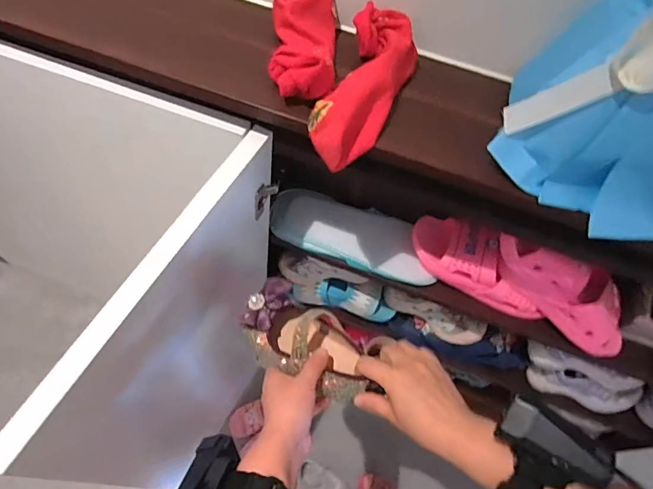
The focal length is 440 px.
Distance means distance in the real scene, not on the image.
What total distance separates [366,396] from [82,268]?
1186 millimetres

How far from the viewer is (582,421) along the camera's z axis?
0.925 m

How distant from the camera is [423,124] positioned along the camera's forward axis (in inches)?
19.01

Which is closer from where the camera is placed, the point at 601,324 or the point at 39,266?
the point at 601,324

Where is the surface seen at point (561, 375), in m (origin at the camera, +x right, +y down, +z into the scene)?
(0.425, 0.244, 0.826)

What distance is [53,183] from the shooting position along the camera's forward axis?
1126 mm

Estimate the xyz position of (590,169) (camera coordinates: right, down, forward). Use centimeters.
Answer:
(23.3, -6.4, 42.7)

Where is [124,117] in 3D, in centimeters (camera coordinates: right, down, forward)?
(-52.0, -32.2, 111.5)

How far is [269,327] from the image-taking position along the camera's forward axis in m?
0.479

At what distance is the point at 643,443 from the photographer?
87.3 centimetres

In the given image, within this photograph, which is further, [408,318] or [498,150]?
[408,318]

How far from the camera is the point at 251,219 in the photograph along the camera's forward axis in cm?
59.0

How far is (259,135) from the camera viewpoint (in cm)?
51.0

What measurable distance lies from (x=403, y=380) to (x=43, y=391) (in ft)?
1.019

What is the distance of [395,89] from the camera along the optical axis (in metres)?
0.477

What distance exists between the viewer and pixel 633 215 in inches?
17.14

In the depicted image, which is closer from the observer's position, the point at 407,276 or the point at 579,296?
the point at 579,296

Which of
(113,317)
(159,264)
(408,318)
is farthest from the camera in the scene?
(408,318)

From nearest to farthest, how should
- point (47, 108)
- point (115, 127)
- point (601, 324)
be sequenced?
point (601, 324) → point (47, 108) → point (115, 127)

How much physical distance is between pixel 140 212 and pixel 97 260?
0.215m

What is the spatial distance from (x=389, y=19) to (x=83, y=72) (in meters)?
0.365

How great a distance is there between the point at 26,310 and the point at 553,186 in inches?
55.43

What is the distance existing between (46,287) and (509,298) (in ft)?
4.275
